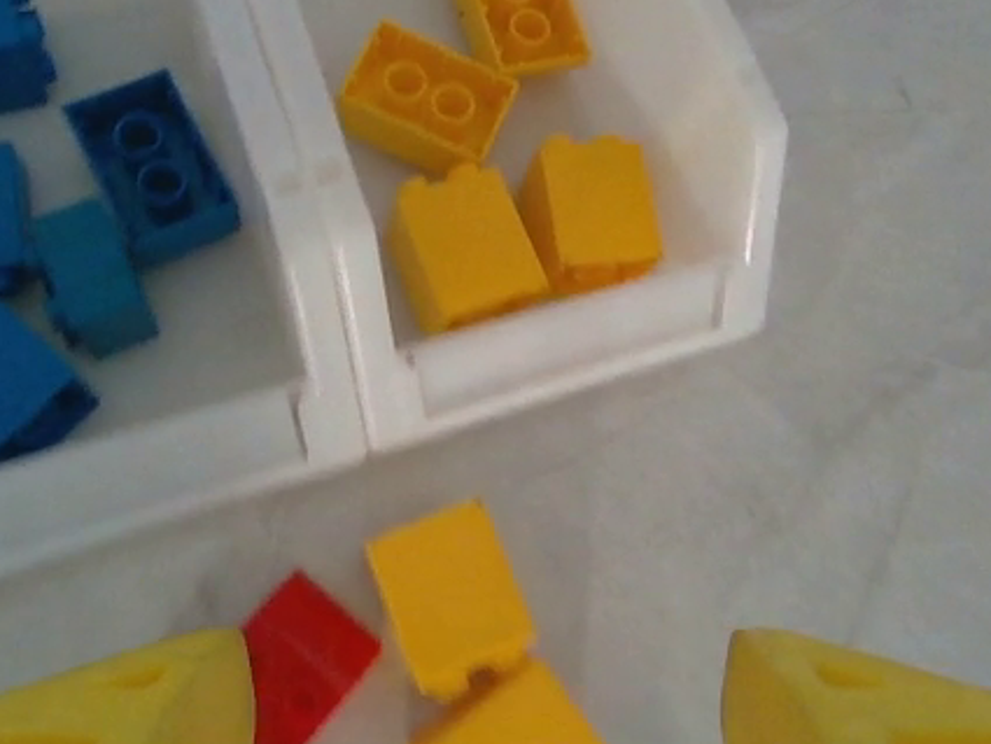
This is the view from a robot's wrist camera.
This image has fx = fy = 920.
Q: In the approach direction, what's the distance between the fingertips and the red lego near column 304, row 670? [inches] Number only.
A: 3.9
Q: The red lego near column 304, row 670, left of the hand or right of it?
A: left
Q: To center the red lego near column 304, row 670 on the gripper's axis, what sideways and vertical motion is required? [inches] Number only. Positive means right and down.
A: [-1.8, 4.1]
